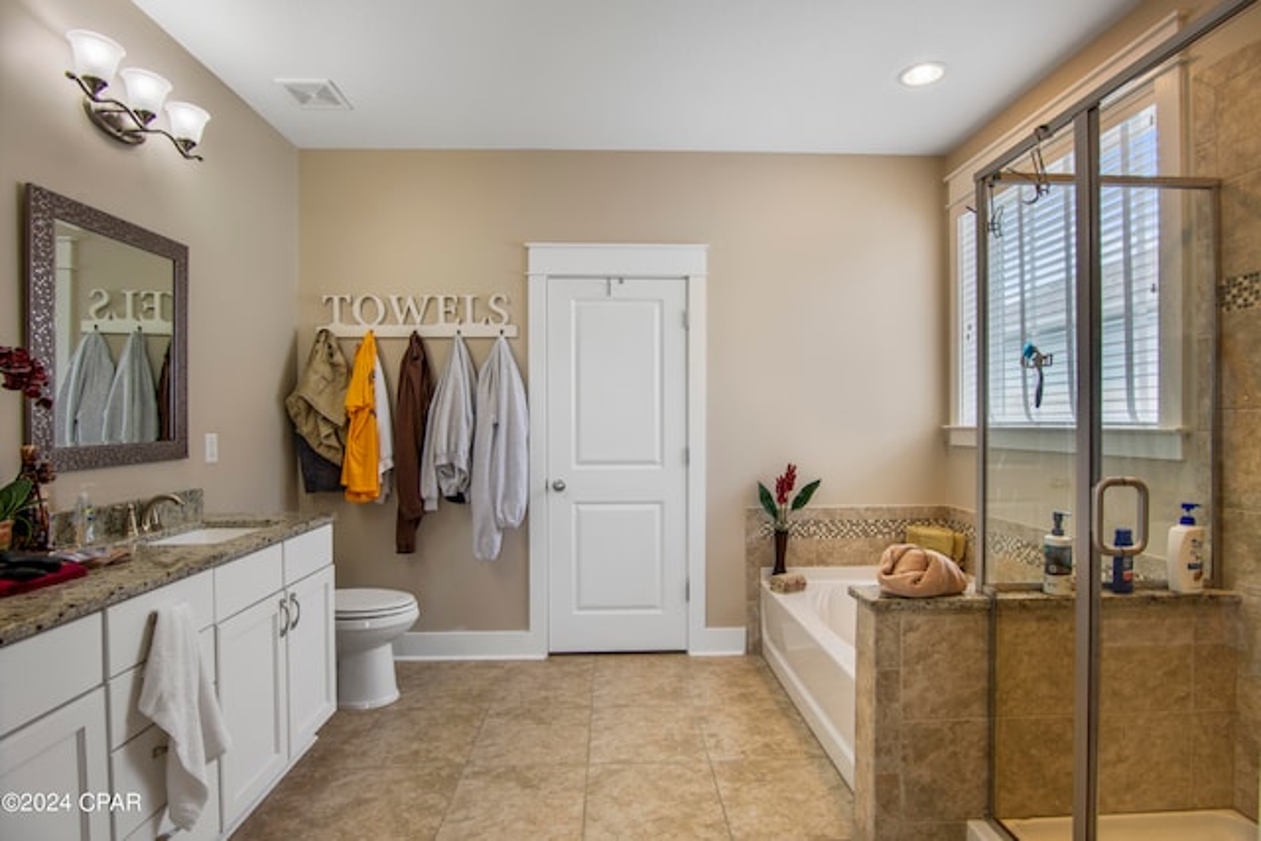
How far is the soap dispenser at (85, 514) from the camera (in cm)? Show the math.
Edge pixels: (82, 488), (85, 547)
Real size ≈ 16.7 cm
Size in the image = √((85 - 82)² + (547 - 488)²) = 59 px
Focal length ≈ 660 px
Depth = focal length × real size / size in the image = 660 × 16.7 / 59 = 186.8 cm
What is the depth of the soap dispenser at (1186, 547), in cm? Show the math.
Edge pixels: (1186, 502), (1185, 593)
Real size ≈ 21.2 cm
Size in the image = √((1186 - 1185)² + (593 - 502)²) = 91 px
Depth = focal length × real size / size in the image = 660 × 21.2 / 91 = 153.8 cm
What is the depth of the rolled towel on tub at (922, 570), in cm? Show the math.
Edge pixels: (877, 576), (967, 576)
Real size ≈ 24.8 cm
Size in the image = 967 - 877 = 90 px
Depth = focal length × real size / size in the image = 660 × 24.8 / 90 = 181.9 cm
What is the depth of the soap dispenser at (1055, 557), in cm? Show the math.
Edge pixels: (1057, 510), (1057, 594)
Real size ≈ 21.5 cm
Size in the image = 594 - 510 = 84 px
Depth = focal length × real size / size in the image = 660 × 21.5 / 84 = 168.9 cm
